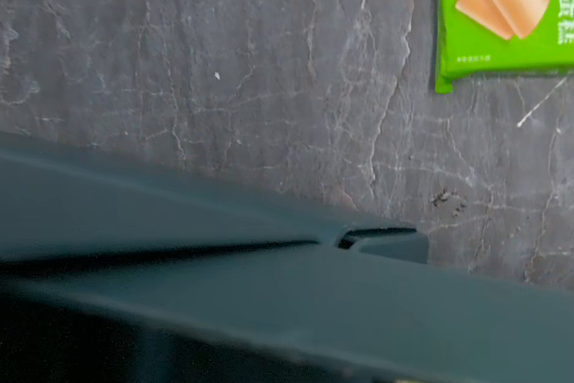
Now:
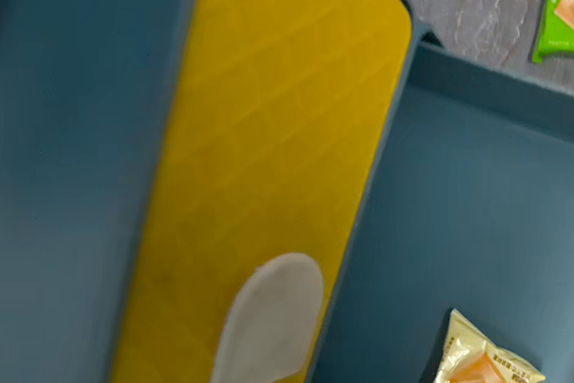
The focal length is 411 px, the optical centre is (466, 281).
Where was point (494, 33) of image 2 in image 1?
[369, 53]
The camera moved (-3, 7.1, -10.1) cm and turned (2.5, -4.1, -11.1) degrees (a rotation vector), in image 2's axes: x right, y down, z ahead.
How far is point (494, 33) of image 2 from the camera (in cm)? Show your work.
Match in image 1: (369, 53)
Lens distortion: small, but non-square pixels can throw off triangulation
Estimated depth ~ 27.7 cm
